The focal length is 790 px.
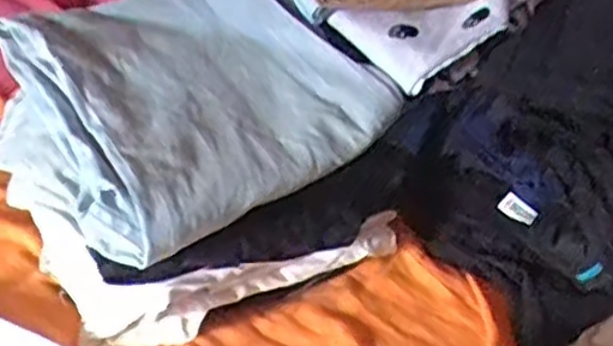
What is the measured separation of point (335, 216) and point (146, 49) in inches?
7.75

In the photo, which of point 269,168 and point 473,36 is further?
point 473,36

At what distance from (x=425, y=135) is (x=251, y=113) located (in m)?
0.151

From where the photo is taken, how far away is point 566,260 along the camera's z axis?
1.968 ft

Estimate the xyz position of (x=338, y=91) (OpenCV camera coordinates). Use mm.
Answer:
(25, -63, 615)

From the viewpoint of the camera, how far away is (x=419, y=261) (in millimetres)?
662

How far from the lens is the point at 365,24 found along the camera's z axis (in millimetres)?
637

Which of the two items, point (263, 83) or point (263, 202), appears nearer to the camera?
point (263, 202)

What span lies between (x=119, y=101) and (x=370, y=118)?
18.6 cm

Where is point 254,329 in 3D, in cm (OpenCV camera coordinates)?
(-3.9, 11.9, 60.0)

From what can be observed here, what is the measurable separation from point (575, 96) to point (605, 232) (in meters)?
0.106

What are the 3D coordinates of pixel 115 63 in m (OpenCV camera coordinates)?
(-0.144, -0.083, 0.603)

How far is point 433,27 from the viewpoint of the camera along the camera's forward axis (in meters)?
0.634

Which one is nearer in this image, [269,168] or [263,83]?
[269,168]

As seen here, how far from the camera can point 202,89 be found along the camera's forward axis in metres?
0.609

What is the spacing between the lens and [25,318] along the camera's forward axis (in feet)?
2.017

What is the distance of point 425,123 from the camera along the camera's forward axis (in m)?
0.651

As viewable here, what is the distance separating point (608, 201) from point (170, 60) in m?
0.348

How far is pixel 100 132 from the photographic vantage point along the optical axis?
54.3cm

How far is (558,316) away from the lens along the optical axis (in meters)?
0.595

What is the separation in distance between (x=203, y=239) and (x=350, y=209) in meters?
0.127
